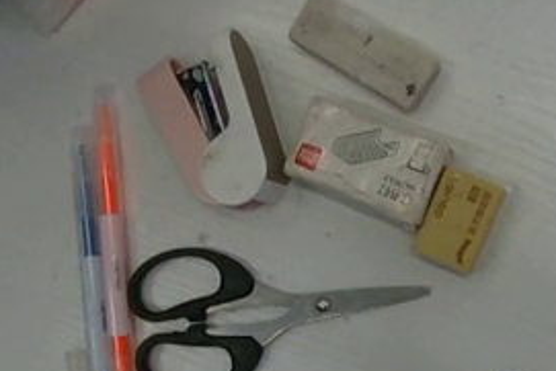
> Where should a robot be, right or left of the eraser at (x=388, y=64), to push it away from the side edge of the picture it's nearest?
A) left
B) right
B
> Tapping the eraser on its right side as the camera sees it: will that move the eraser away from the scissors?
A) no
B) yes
A
